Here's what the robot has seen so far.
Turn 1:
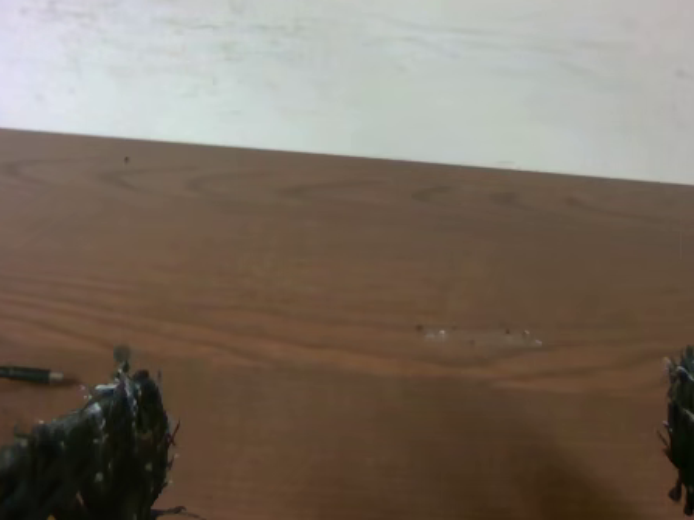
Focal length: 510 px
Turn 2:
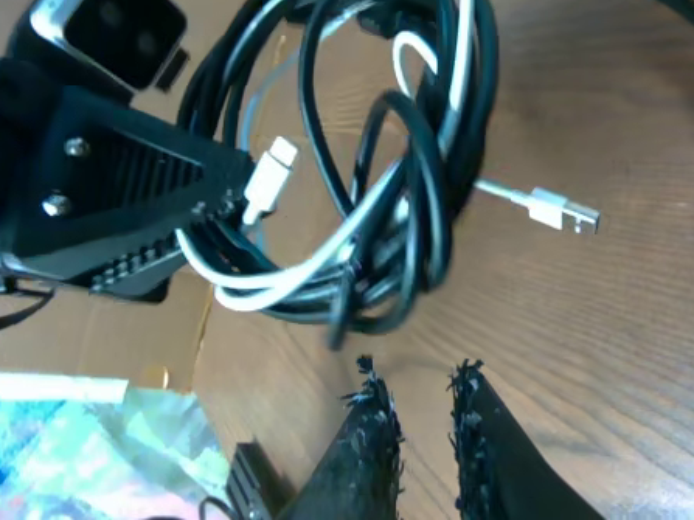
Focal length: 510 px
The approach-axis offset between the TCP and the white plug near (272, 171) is 3.1 inches.
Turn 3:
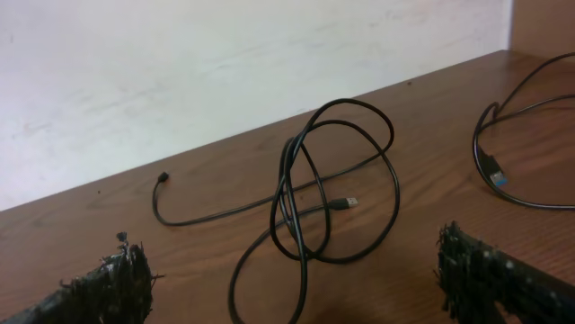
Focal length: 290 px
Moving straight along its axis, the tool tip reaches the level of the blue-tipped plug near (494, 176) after 8.4 inches.
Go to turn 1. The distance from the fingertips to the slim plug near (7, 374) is 12.5 inches.
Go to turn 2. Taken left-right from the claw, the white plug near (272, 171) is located 1.6 inches to the left.
